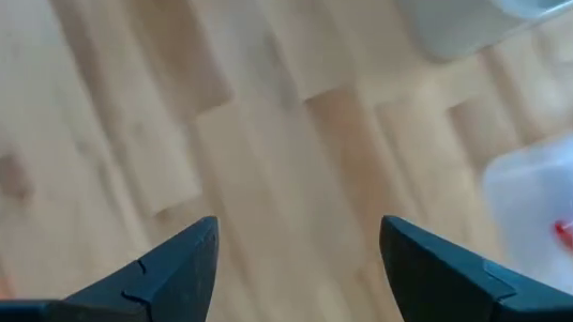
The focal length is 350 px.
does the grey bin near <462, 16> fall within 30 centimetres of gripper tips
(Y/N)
Y
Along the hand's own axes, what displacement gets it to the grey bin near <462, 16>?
9.8 centimetres to the right, 6.9 centimetres up, 11.8 centimetres forward
